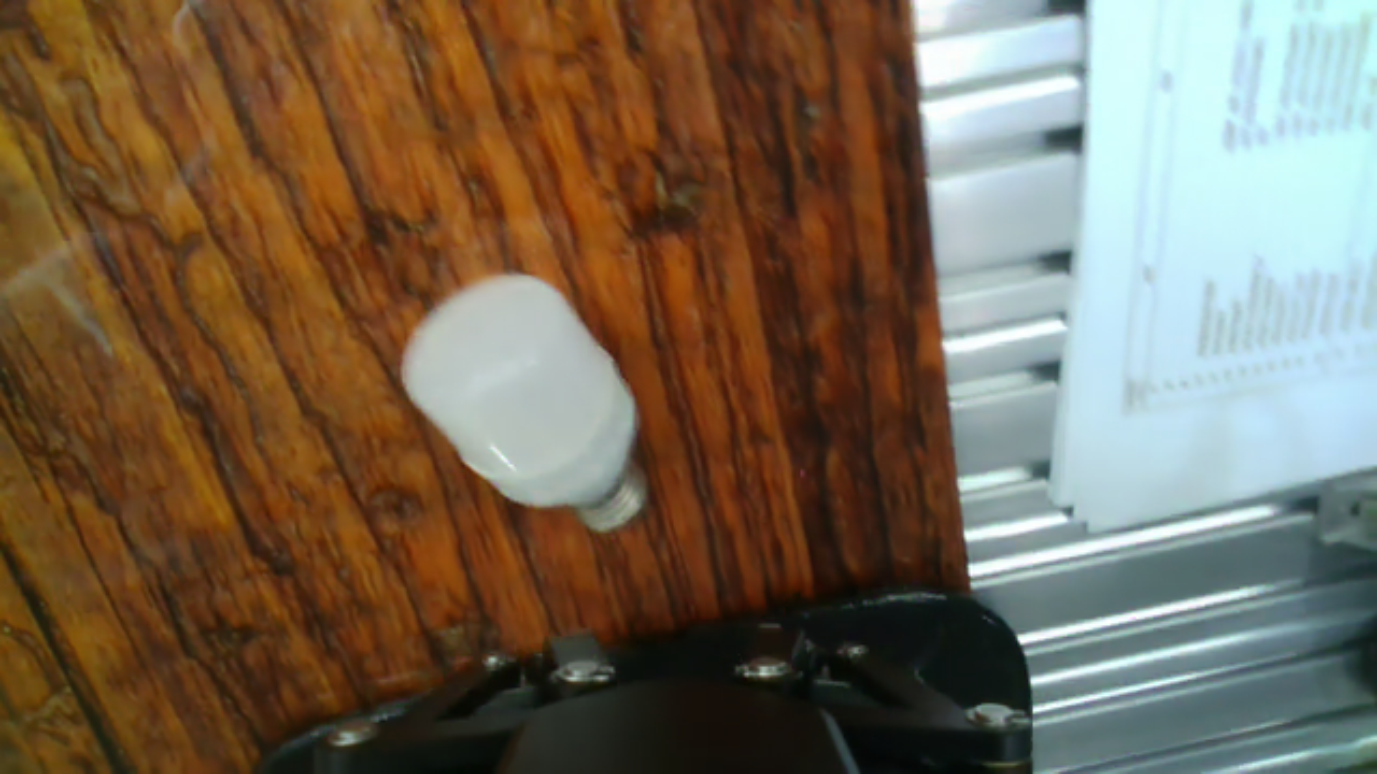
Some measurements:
[request] In this image, is the frosted white light bulb narrower than 2 centimetres?
[reply] no
